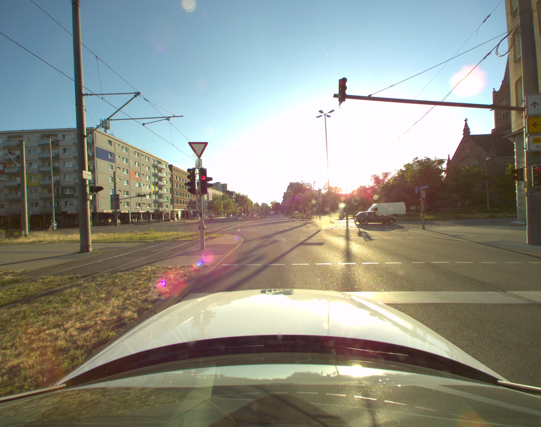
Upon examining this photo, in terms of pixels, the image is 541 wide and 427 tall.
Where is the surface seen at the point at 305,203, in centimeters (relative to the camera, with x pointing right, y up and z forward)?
(862, 228, 5516)

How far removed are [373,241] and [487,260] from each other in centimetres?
425

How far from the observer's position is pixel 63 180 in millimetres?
43220

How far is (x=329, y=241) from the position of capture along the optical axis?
415 inches

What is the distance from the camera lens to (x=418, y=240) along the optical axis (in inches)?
418

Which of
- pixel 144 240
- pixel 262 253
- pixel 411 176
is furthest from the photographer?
pixel 411 176

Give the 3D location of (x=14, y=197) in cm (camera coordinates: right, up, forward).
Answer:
(-5442, 296, 4238)

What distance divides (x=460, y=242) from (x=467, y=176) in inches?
1760

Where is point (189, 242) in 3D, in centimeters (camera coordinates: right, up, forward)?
(-496, -172, 1182)

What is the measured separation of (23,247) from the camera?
1080cm

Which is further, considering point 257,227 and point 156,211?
point 156,211

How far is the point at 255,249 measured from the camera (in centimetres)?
843

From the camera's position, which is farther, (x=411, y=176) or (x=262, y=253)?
(x=411, y=176)

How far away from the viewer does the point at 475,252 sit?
7.36 m

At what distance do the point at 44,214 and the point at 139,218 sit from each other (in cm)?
1766

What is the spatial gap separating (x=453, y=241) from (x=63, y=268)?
15872mm

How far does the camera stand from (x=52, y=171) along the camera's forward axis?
138 ft

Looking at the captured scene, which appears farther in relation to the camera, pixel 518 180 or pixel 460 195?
pixel 460 195

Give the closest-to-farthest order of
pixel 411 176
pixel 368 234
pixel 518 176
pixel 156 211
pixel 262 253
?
pixel 262 253 < pixel 518 176 < pixel 368 234 < pixel 411 176 < pixel 156 211

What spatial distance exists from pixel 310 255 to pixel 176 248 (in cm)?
624

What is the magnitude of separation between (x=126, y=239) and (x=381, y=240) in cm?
1510

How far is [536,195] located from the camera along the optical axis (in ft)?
154

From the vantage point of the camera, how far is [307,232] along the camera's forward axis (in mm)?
15398
